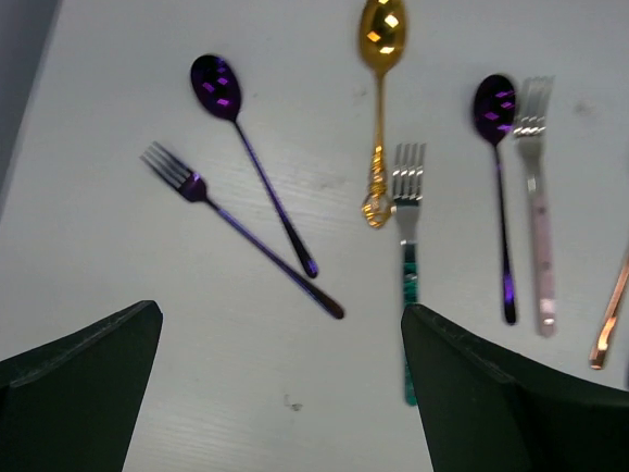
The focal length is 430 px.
**Question:** If a sheet were pulled sideways across the picture so it covered the purple fork at 241,228 before the dark purple spoon at 499,181, which side would it come from, right or left?
(1) right
(2) left
**Answer:** 2

**Question:** Which side edge of the image is the teal-handled fork at 409,246 not nearer to than the copper spoon at 621,277, left or right?
(1) right
(2) left
**Answer:** 1

**Question:** Coming at the copper spoon at 621,277 from the same side as the purple fork at 241,228: is that the left or right in the camera image?
(1) left
(2) right
**Answer:** 1

**Question:** If you cropped rows off the top of the photo one at a time, which of the pink-handled fork at 539,203 or the gold spoon at 379,94 would disappear first?
(1) the gold spoon
(2) the pink-handled fork
**Answer:** 1

**Question:** Compared with the left side of the image, does the right side show less or more of the pink-handled fork at 539,203?
(1) less
(2) more
**Answer:** 2

**Question:** After a horizontal flip of the picture, which one should I tell a viewer is the leftmost, the dark purple spoon at 499,181 or the gold spoon at 379,94?
(1) the gold spoon
(2) the dark purple spoon
**Answer:** 2

